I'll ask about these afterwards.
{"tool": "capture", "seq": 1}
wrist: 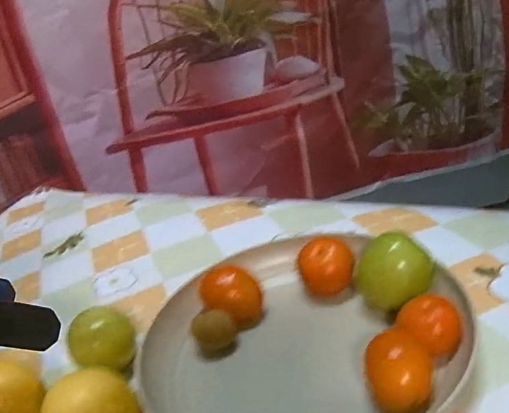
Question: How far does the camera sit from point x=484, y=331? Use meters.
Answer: 0.28 meters

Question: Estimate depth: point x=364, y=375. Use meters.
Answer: 0.26 meters

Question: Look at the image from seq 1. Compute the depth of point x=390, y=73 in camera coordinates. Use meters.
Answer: 1.01 meters

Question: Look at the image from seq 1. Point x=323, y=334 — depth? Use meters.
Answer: 0.30 meters

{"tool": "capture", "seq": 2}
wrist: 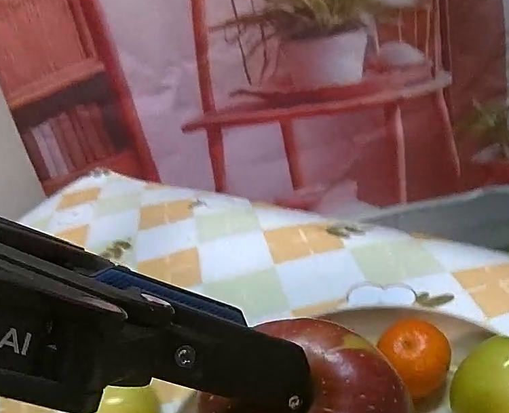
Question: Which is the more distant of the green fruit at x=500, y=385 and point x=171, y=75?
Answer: Point x=171, y=75

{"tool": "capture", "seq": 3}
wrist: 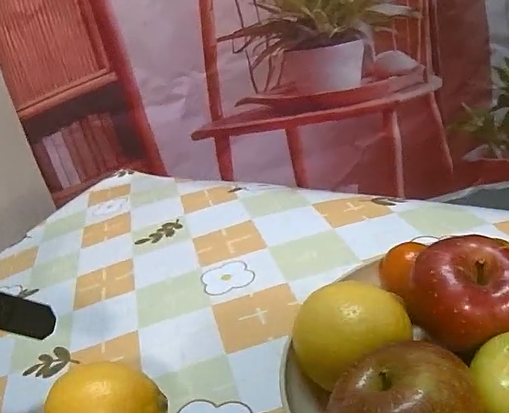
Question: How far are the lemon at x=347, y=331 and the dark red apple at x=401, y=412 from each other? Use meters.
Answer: 0.06 meters

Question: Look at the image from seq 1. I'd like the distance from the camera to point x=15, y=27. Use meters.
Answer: 0.78 meters

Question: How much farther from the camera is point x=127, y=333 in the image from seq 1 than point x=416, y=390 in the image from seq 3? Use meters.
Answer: 0.15 meters

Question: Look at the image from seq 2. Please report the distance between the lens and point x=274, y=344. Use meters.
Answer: 0.12 meters

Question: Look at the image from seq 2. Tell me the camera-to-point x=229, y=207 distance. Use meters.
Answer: 0.48 meters

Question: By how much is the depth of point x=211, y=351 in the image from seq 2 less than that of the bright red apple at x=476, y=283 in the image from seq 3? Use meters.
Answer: 0.11 meters

